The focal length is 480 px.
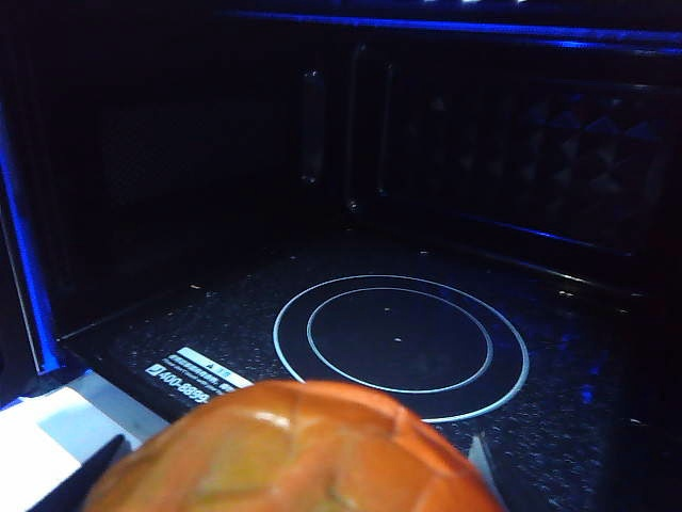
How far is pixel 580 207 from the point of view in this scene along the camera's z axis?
0.43 metres

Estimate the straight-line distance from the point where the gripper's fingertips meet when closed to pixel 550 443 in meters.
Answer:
0.19

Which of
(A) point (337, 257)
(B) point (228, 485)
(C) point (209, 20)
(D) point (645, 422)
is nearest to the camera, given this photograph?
(B) point (228, 485)

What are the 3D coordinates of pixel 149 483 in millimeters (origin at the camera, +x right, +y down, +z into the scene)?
(-27, 31, 67)

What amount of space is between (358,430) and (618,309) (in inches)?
14.39

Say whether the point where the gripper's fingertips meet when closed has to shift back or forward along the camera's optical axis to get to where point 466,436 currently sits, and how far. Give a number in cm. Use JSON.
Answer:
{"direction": "forward", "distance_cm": 14.4}

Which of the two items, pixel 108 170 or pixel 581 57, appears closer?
pixel 108 170

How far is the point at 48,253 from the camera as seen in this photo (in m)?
0.26

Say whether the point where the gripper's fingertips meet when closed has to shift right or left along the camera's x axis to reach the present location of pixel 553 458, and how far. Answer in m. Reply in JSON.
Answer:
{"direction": "right", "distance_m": 0.106}

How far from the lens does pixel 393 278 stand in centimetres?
39.6

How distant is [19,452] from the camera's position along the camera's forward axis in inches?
9.79

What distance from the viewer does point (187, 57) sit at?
329mm

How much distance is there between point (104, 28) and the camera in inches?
10.69

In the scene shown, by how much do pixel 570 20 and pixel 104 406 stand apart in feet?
1.06

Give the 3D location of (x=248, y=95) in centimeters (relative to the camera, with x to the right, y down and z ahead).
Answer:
(-8.0, -12.9, 39.4)

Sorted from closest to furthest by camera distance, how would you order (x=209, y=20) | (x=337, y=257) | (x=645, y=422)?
(x=645, y=422), (x=209, y=20), (x=337, y=257)

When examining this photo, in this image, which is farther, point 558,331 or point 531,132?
point 531,132

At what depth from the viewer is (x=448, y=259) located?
1.447 feet

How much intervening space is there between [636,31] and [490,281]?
0.695 ft

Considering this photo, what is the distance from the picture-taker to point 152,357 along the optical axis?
27.9 centimetres

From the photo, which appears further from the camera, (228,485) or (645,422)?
(645,422)

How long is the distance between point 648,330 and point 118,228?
364 millimetres

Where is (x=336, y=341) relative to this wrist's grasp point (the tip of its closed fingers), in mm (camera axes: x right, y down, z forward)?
(2, 18, 210)

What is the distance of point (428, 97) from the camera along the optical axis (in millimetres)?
476

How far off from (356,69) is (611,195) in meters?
0.26

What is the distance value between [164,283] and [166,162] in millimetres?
84

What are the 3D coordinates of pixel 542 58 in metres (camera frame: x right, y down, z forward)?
(0.160, -0.161, 0.399)
